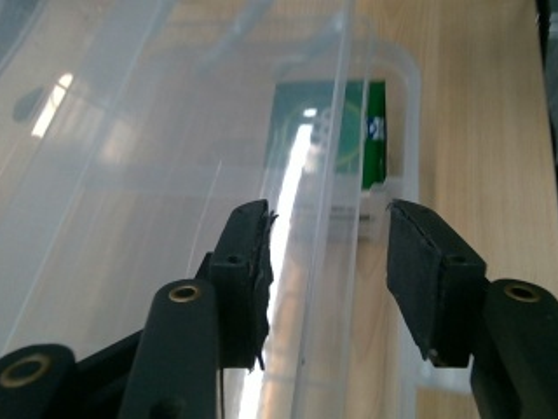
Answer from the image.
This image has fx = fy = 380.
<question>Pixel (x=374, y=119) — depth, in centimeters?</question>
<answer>around 24.2 centimeters</answer>
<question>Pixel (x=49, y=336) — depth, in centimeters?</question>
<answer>around 30.5 centimeters</answer>
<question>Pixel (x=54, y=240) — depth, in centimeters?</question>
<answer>around 34.7 centimeters</answer>
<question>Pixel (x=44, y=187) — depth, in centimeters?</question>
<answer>around 37.8 centimeters</answer>
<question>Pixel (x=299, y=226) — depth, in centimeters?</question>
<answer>around 30.1 centimeters</answer>
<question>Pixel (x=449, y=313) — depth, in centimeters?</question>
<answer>around 7.5 centimeters</answer>
